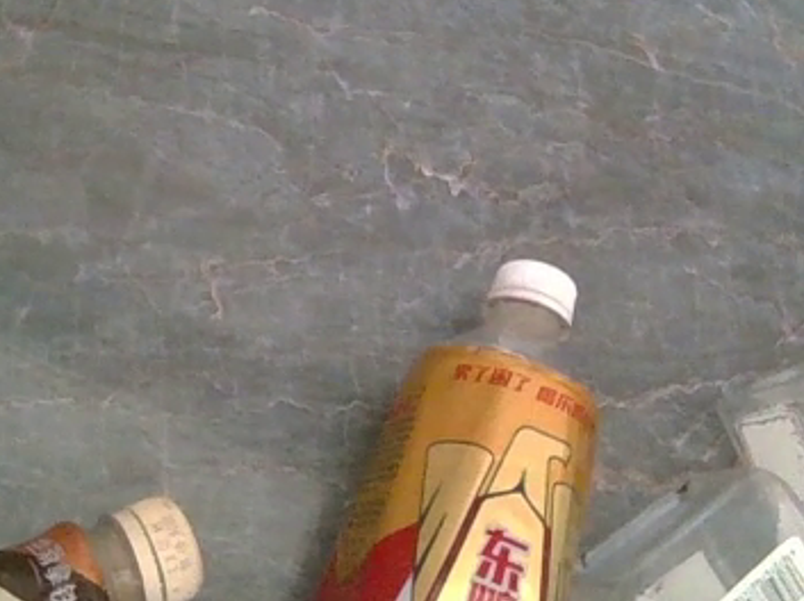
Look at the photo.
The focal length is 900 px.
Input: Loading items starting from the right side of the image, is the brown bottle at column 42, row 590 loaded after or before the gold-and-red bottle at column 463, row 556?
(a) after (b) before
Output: (a) after
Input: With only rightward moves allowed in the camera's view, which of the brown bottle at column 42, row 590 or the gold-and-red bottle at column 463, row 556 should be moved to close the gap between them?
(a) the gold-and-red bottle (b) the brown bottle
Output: (b) the brown bottle
